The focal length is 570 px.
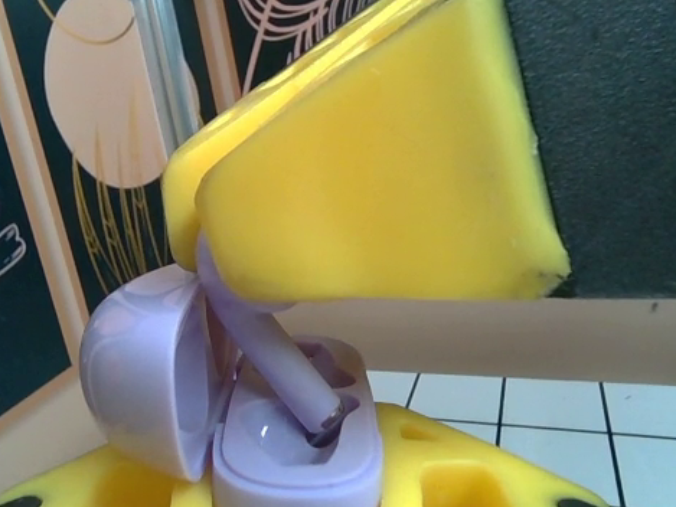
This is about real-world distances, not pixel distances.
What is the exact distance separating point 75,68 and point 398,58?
2.230 feet

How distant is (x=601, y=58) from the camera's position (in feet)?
0.206

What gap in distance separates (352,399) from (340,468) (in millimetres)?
16

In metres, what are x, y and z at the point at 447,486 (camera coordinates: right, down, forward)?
(0.013, 0.029, 0.073)

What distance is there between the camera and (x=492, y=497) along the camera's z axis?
7.0 centimetres

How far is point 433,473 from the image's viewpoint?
2.81 inches

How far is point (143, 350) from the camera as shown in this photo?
0.199 feet

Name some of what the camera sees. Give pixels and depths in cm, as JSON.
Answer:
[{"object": "open case", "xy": [294, 491], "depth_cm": 5.9}, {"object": "socket", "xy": [267, 435], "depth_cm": 7.1}, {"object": "purple earbud", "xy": [263, 353], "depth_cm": 7.1}]

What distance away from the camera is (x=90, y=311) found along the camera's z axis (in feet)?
2.109

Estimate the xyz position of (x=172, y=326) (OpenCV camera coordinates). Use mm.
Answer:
(-18, 8, 62)

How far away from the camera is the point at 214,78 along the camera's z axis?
76.0 centimetres

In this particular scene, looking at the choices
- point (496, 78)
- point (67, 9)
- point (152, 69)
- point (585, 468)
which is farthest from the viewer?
point (152, 69)

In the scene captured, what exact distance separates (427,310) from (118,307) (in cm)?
72.2

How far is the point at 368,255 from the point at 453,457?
0.030 m

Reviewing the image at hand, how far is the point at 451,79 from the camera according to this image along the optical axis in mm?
57

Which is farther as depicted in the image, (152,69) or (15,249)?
(152,69)

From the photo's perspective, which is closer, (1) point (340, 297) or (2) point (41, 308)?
(1) point (340, 297)

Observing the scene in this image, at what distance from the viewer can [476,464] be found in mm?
72
